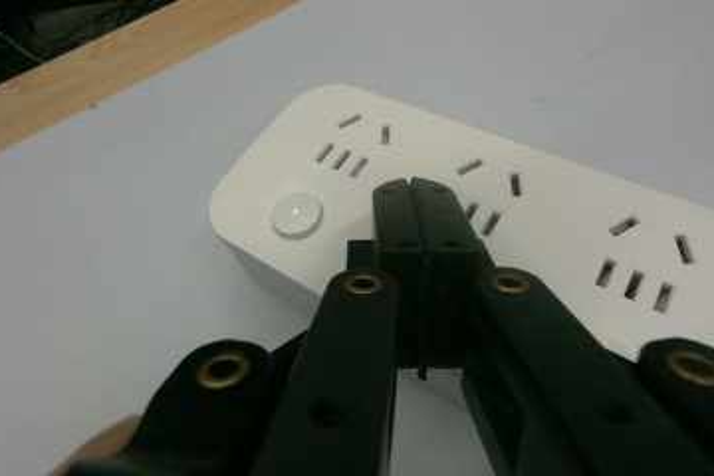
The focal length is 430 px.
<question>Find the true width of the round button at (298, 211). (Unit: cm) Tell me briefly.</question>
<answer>The breadth of the round button at (298, 211) is about 1.5 centimeters.</answer>
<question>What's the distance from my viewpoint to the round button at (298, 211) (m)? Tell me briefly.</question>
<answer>The z-distance from the camera to the round button at (298, 211) is 0.128 meters.</answer>
